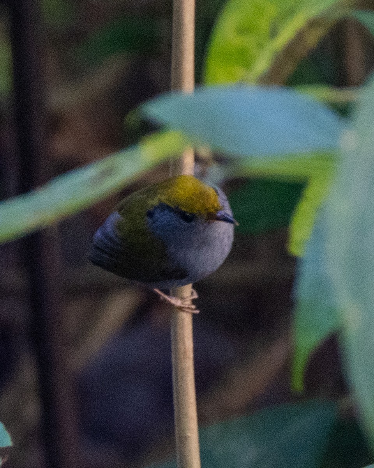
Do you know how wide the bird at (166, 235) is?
5.8 cm
